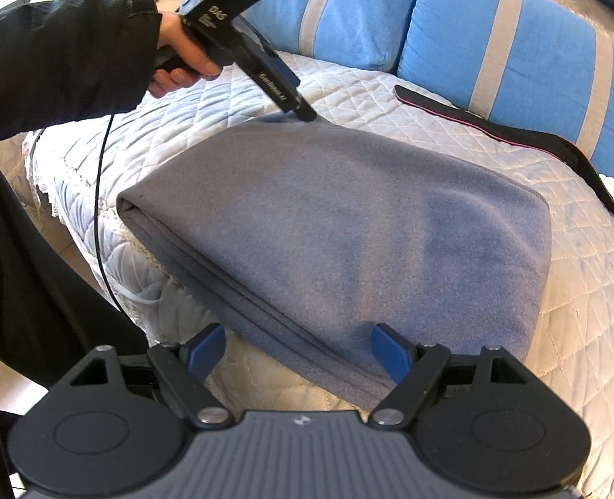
### How far is the spot at <495, 247> located from the spot at <300, 166>, in centimeters?
13.6

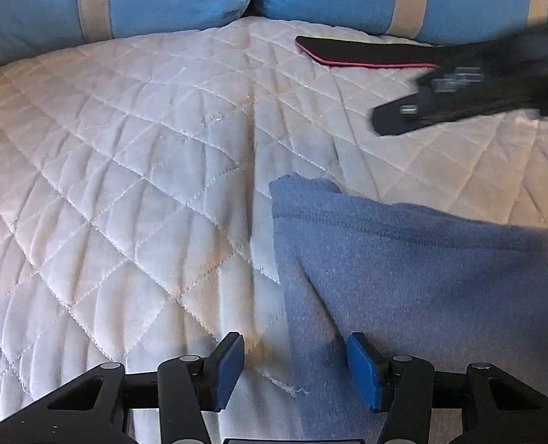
### How far is the spot at <117, 196> located from the spot at <214, 251>, in centimeters?
8.2

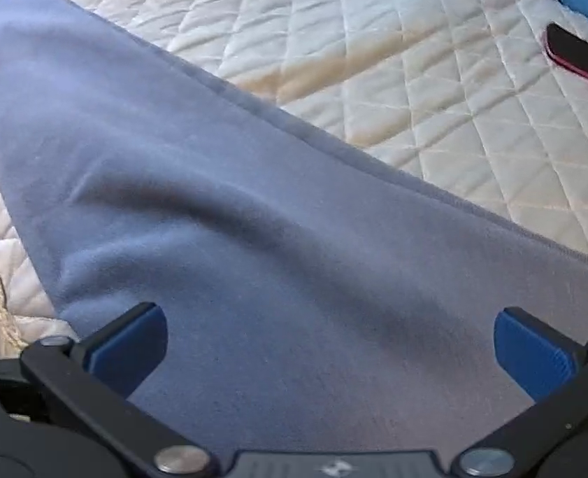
### How far is the spot at <238, 103> located from the spot at <15, 383>, in centimeters?
23.4

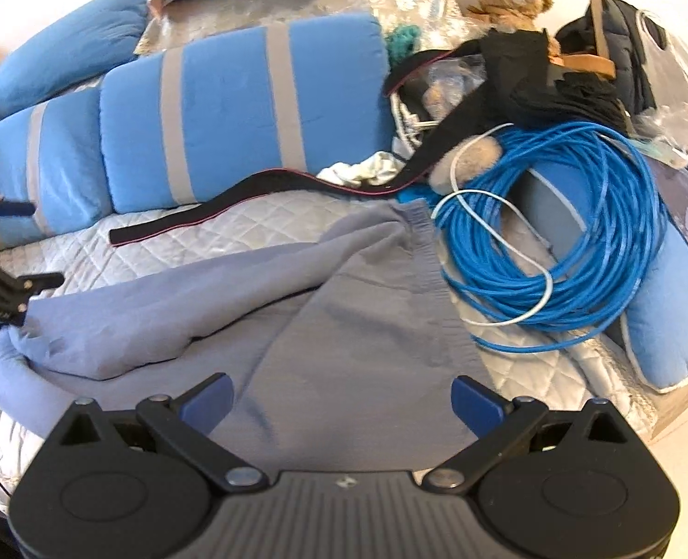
### How far is the spot at <187, 118> located from the spot at <293, 37>, in centimeters?
24.9

